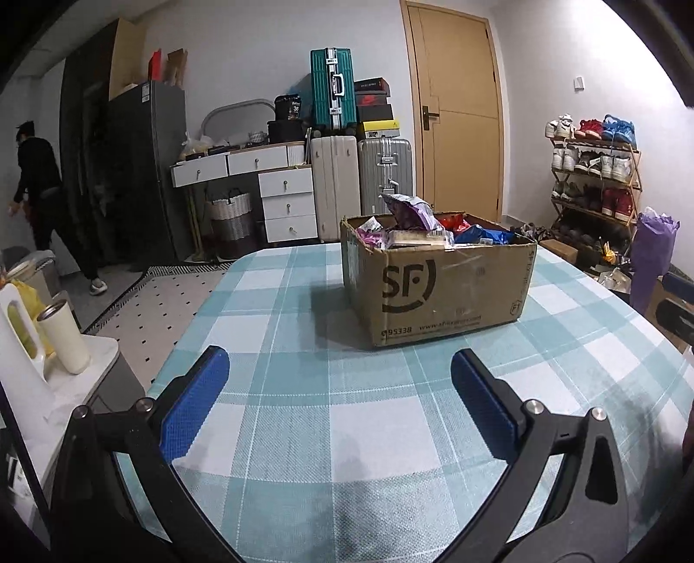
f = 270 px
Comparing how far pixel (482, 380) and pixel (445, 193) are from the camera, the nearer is pixel (482, 380).
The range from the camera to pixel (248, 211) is 2.03 m.
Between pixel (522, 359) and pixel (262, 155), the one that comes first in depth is pixel (522, 359).
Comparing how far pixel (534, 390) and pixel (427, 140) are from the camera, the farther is pixel (427, 140).
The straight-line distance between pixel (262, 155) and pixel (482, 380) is 2.00 m.
